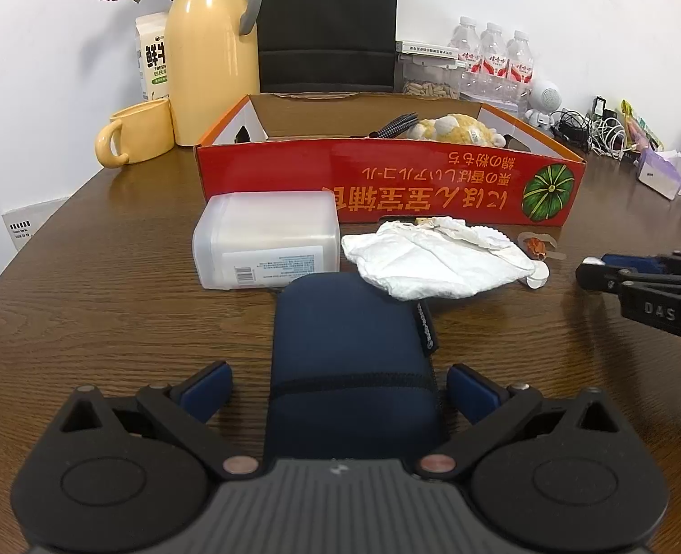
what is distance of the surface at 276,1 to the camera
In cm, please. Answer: Approx. 41.8 centimetres
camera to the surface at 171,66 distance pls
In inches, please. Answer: Approx. 14.1 inches
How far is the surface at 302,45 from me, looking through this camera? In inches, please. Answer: Approx. 18.6 inches
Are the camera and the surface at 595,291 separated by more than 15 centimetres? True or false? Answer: True
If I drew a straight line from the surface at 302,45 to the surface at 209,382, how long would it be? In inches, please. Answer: Approx. 22.1 inches
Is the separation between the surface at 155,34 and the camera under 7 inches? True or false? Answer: False
